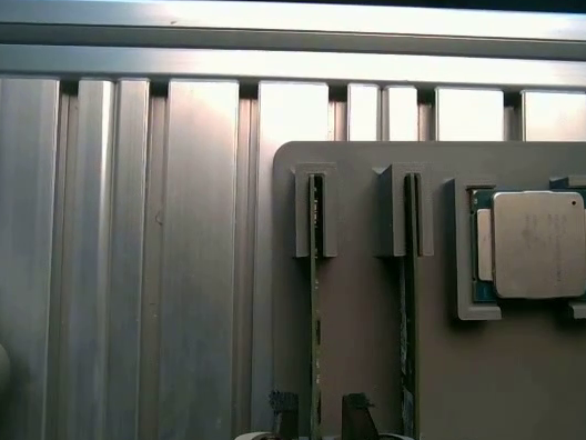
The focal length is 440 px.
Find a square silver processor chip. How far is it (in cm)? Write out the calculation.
Location: (538, 226)
Edge pixels: (538, 191), (541, 298)
Span in the image = √((541 − 538)² + (298 − 191)²) = 107 px
Real span ≈ 4.2 cm
Depth = focal length × real span / span in the image = 440 × 4.2 / 107 = 17.3 cm
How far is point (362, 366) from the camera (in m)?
0.18
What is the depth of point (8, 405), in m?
0.18
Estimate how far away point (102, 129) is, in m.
0.19
